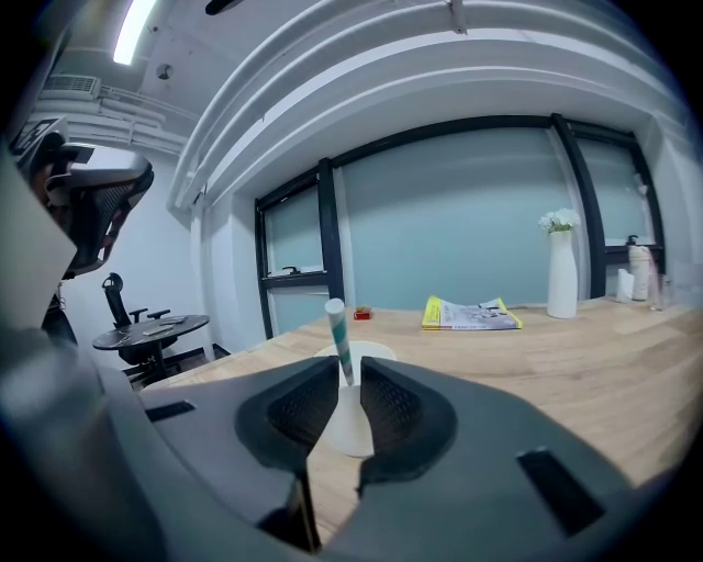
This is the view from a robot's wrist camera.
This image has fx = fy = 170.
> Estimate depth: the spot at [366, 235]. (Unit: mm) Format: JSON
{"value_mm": 1054}
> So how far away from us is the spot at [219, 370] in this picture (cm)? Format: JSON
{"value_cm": 25.0}
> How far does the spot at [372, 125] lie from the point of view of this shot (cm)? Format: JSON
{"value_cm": 76.8}
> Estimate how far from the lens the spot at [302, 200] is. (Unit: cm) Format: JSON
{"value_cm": 125.8}
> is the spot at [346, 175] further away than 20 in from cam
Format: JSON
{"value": true}
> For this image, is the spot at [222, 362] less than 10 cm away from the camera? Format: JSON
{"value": false}
